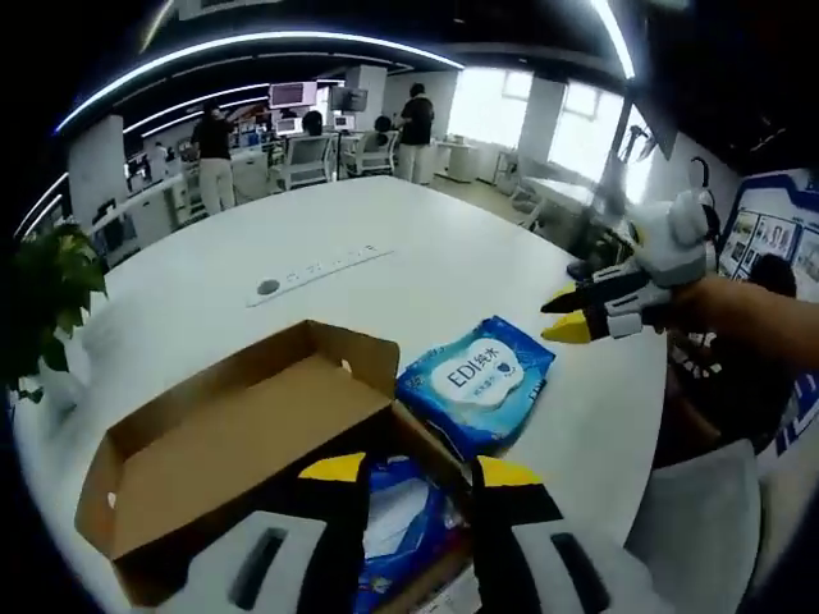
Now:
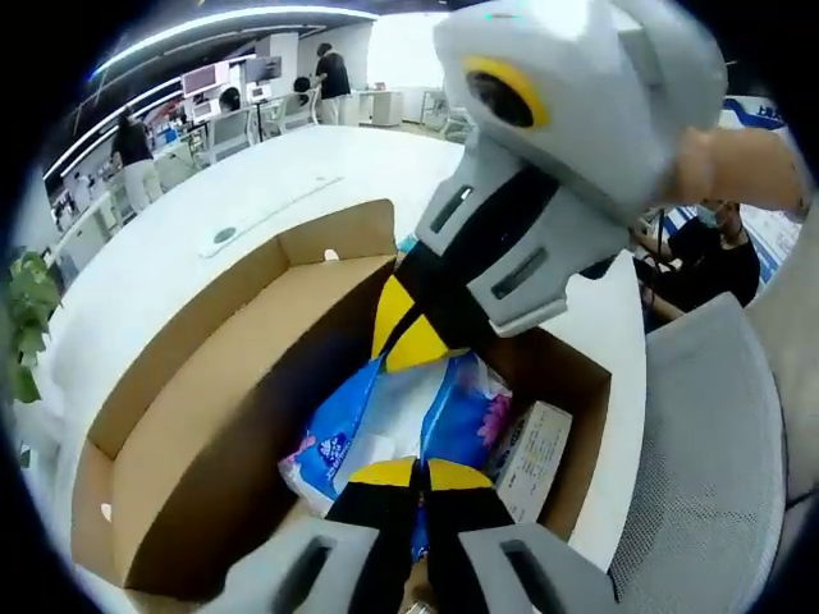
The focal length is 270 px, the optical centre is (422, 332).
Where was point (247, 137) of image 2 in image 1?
[324, 165]
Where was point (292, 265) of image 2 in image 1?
[317, 351]
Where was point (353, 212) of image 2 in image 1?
[369, 341]
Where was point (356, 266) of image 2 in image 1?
[361, 399]
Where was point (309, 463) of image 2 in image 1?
hidden
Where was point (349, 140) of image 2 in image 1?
[415, 204]
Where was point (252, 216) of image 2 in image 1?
[298, 274]
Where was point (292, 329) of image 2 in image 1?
[289, 449]
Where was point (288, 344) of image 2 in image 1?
[282, 465]
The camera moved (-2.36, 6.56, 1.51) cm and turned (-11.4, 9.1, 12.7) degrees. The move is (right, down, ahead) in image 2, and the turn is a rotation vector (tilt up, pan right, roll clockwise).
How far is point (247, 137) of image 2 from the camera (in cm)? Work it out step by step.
Same point in image 1: (324, 165)
Lens distortion: too large to triangulate
Estimated depth ≈ 157.0 cm
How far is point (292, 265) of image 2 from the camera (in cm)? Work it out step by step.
Same point in image 1: (317, 351)
Lens distortion: too large to triangulate
Estimated depth ≈ 24.6 cm
